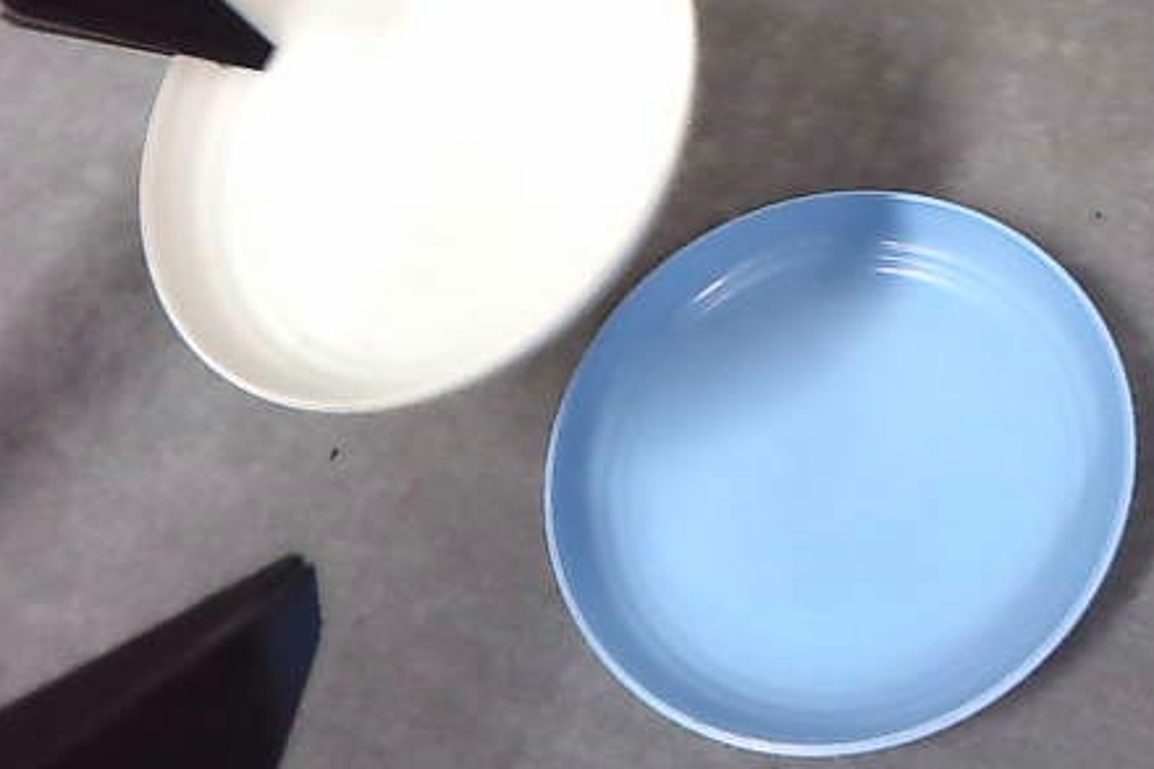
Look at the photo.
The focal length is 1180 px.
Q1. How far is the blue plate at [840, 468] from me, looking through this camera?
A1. Approx. 40.6 centimetres.

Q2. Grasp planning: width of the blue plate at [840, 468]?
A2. Approx. 19.7 centimetres.

